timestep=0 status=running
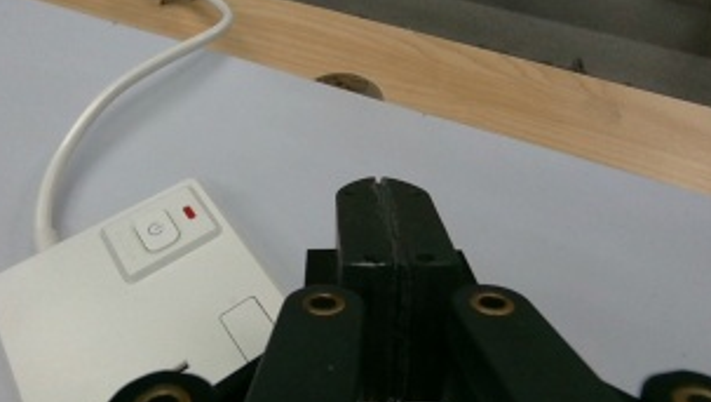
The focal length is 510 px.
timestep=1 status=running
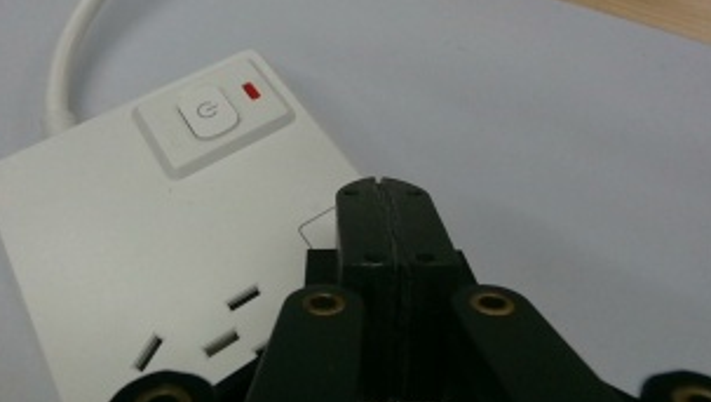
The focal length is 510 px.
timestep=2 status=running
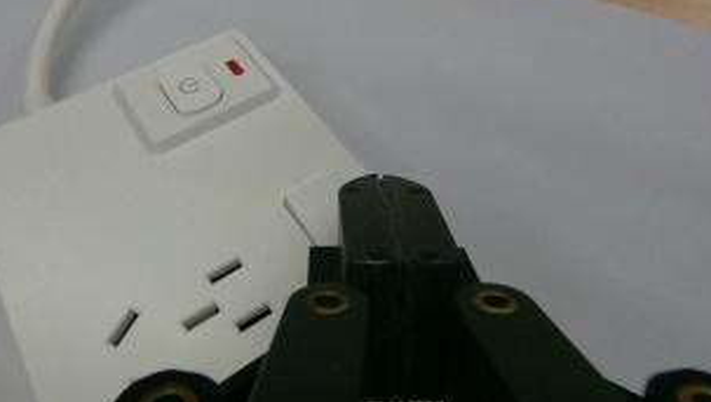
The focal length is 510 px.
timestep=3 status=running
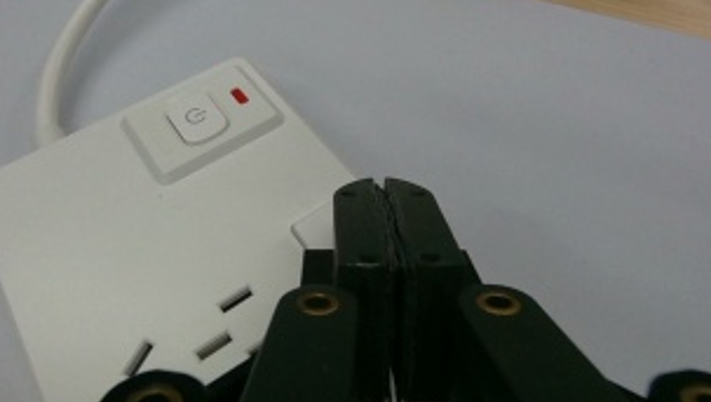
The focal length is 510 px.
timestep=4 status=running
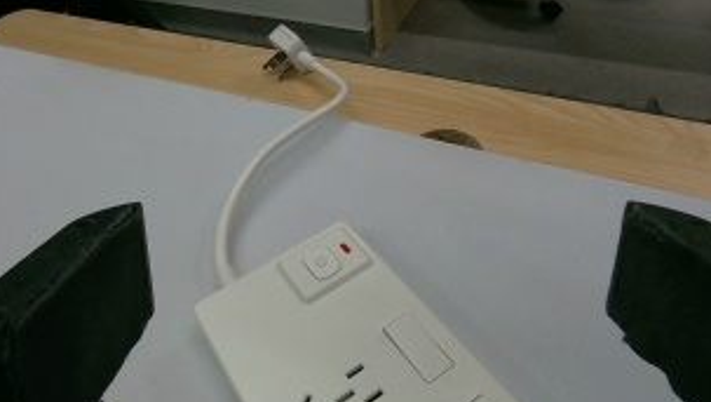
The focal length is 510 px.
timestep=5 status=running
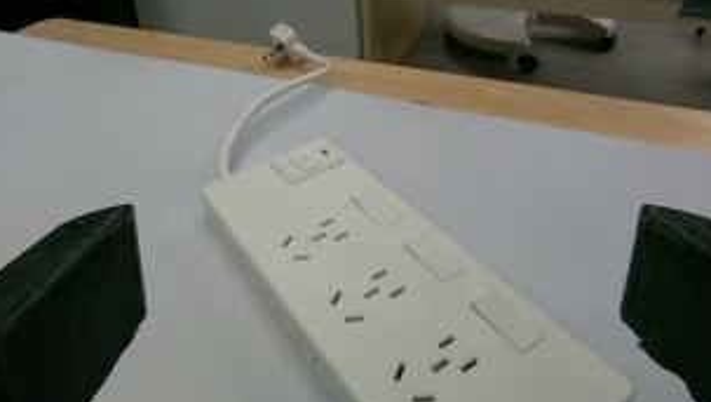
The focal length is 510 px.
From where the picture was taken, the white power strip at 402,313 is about 21 cm away.
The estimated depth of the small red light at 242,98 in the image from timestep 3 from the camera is 14 cm.
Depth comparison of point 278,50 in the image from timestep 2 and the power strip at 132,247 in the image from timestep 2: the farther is point 278,50 in the image from timestep 2.
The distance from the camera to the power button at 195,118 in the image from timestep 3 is 14 cm.
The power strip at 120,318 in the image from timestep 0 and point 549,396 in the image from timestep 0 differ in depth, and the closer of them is point 549,396 in the image from timestep 0.
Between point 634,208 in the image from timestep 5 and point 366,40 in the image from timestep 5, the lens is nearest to point 634,208 in the image from timestep 5.
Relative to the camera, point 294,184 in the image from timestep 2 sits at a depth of 12 cm.
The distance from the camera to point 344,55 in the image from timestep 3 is 19 cm.
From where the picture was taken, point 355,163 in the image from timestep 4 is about 32 cm away.
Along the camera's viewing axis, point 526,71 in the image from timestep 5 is 178 cm out.
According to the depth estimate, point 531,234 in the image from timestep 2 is 15 cm from the camera.
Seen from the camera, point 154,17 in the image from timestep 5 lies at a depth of 174 cm.
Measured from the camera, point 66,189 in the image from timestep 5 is 33 cm away.
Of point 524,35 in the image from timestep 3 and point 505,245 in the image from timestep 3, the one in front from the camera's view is point 505,245 in the image from timestep 3.
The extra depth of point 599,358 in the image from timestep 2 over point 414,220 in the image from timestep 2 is 4 cm.
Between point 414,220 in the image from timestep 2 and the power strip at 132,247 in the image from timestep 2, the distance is 6 cm.
